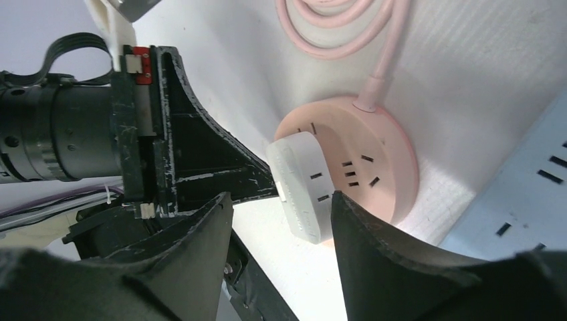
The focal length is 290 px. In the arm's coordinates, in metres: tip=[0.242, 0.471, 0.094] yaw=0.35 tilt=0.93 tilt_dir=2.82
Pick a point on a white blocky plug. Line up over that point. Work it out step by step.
White blocky plug: at (301, 190)
Going straight down, the gripper lands at: (302, 182)
Error right in the picture ≈ -0.001 m
Error up in the picture ≈ -0.006 m
Picture right, in the arm's axes = (cos(yaw), sin(yaw)) = (cos(0.35), sin(0.35)) = (0.939, 0.343)
Picture up, in the arm's axes = (-sin(yaw), cos(yaw)) = (-0.343, 0.939)
Move = error right * picture right + error up * picture up = -0.001 * (0.939, 0.343) + (-0.006) * (-0.343, 0.939) = (0.001, -0.006) m
New position = tip + move = (0.242, 0.471) + (0.001, -0.006) = (0.243, 0.465) m
Distance to move = sqrt(0.001^2 + (-0.006)^2) = 0.006 m
Already lined up (within 0.02 m)? 0.006 < 0.02, so yes
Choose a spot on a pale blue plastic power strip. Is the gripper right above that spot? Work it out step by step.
Pale blue plastic power strip: at (528, 188)
Going straight down, the gripper lands at: (302, 182)
Error right in the picture ≈ 0.092 m
Error up in the picture ≈ 0.020 m, after correcting for the viewing angle (in raw pixels, the point is below the landing spot)
Picture right, in the arm's axes = (cos(yaw), sin(yaw)) = (cos(0.35), sin(0.35)) = (0.939, 0.343)
Picture up, in the arm's axes = (-sin(yaw), cos(yaw)) = (-0.343, 0.939)
Move = error right * picture right + error up * picture up = 0.092 * (0.939, 0.343) + 0.020 * (-0.343, 0.939) = (0.080, 0.050) m
New position = tip + move = (0.242, 0.471) + (0.080, 0.050) = (0.322, 0.521) m
Distance to move = sqrt(0.080^2 + 0.050^2) = 0.094 m
Lined up (within 0.02 m)? 0.094 >= 0.02, so no
